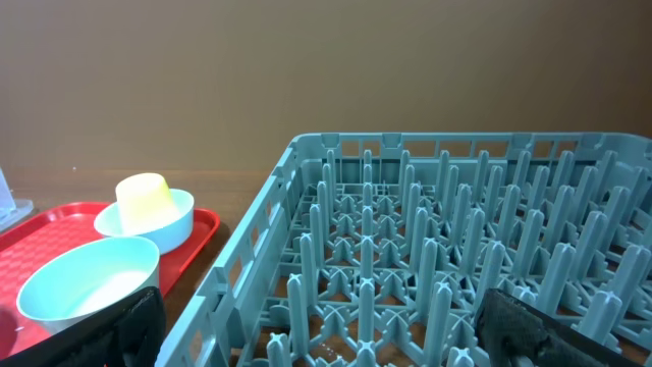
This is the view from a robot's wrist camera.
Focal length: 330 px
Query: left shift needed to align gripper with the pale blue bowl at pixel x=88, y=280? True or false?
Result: True.
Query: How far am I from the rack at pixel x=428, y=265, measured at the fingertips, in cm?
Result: I'd put it at 20.5 cm.
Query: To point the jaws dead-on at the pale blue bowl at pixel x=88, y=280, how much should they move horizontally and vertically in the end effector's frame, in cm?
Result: Move 25.3 cm left and 17.1 cm down.
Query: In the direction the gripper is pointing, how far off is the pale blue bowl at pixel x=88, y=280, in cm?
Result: It's 20.2 cm.
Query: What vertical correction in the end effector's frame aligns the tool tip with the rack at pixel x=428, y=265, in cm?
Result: Shift 10.7 cm down.
